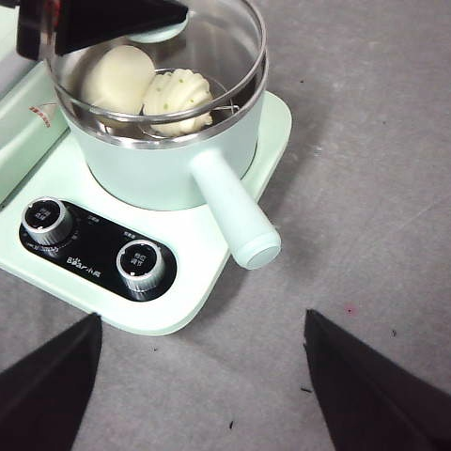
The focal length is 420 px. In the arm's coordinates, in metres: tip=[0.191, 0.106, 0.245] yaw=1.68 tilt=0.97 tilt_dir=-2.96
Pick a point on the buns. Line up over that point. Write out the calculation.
Buns: at (144, 86)
Spot straight below the gripper: (230, 439)
Offset right in the image ~ -0.056 m
Offset up in the image ~ 0.230 m
Image right, in the arm's axes = (cos(yaw), sin(yaw)) = (cos(1.68), sin(1.68)) = (-0.109, 0.994)
Image up, in the arm's axes = (-sin(yaw), cos(yaw)) = (-0.994, -0.109)
Move = offset right * image right + offset up * image up = -0.056 * (-0.109, 0.994) + 0.230 * (-0.994, -0.109) = (-0.223, -0.081) m
Goal = tip + move = (0.191, 0.106) + (-0.223, -0.081) = (-0.032, 0.025) m
Length of the move = sqrt((-0.223)**2 + (-0.081)**2) = 0.237 m
Lined up already (within 0.02 m)? 0.237 >= 0.02, so no
